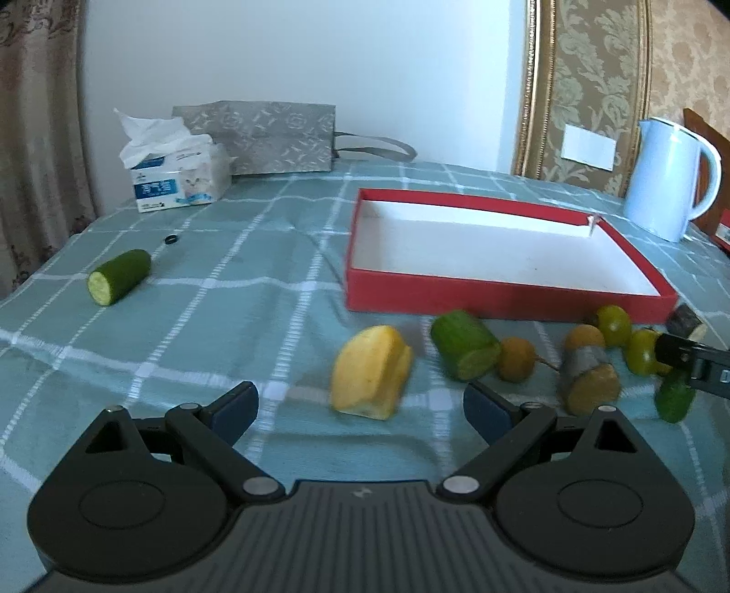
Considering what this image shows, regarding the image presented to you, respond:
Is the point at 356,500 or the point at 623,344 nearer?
the point at 356,500

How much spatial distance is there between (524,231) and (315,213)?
249 mm

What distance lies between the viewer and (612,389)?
14.3cm

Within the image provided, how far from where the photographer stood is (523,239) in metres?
0.352

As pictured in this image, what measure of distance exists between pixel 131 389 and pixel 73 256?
0.913 ft

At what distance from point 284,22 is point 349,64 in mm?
203

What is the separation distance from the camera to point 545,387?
18.3 cm

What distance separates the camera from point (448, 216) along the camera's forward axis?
37.5 centimetres

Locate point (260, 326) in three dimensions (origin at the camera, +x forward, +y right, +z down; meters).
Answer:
(0.223, -0.068, 0.015)

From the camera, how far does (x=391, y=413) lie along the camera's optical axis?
0.546 feet

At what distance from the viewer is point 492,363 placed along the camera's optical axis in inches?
7.19

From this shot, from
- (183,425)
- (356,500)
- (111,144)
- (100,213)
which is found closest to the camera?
(356,500)

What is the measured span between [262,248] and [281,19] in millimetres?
695

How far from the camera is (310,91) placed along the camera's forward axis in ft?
2.307

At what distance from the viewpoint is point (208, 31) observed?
592 mm

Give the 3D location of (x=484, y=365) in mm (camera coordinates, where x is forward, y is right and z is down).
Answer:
(180, 69, 35)

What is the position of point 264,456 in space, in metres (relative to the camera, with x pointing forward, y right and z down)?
(0.144, -0.046, 0.072)

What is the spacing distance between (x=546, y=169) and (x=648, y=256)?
0.420 meters

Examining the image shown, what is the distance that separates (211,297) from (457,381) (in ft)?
0.624

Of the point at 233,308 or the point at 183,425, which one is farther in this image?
the point at 233,308

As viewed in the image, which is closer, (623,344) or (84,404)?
(84,404)

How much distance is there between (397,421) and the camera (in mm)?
166

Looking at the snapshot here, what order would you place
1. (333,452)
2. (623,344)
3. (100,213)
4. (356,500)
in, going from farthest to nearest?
(100,213)
(623,344)
(333,452)
(356,500)
